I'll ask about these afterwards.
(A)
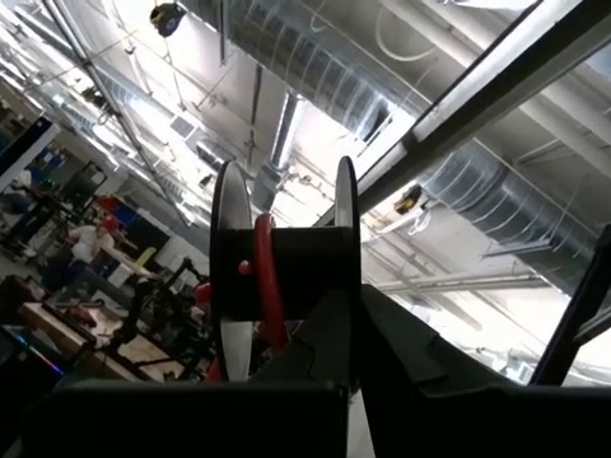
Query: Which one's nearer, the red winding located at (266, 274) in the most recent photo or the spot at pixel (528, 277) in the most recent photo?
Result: red winding located at (266, 274) in the most recent photo
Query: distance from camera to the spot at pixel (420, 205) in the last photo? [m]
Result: 3.68
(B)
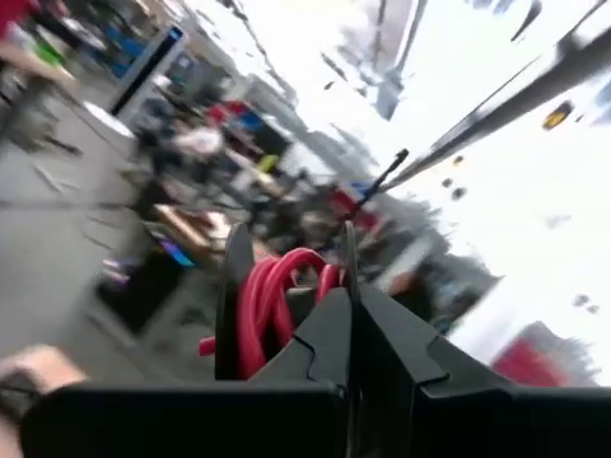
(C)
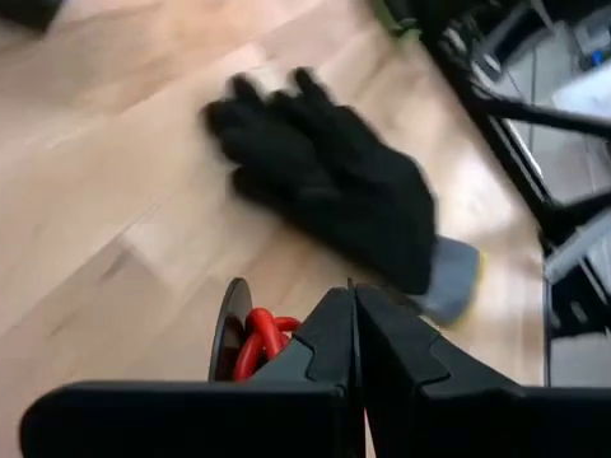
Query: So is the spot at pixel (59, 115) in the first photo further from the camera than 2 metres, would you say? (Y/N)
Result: Y
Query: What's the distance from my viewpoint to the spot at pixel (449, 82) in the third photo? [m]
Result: 0.57
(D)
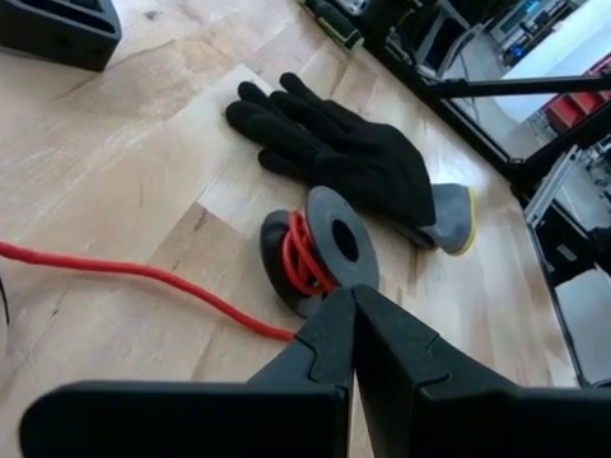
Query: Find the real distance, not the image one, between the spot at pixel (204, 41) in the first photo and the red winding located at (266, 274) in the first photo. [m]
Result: 4.10
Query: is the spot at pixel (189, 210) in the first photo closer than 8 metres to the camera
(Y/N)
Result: Y
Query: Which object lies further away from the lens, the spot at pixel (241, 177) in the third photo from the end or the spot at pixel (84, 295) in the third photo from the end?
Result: spot at pixel (241, 177) in the third photo from the end
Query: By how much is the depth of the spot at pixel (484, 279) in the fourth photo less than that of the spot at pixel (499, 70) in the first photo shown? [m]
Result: 0.91
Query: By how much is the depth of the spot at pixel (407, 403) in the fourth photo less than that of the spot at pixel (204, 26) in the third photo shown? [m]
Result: 0.21
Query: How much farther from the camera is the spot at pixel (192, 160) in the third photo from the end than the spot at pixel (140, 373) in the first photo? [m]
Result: 2.34
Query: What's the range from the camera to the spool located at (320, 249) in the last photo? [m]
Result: 0.21
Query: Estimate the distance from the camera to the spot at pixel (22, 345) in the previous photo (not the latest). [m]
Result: 0.15
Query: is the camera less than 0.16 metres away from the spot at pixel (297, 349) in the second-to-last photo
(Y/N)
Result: Y
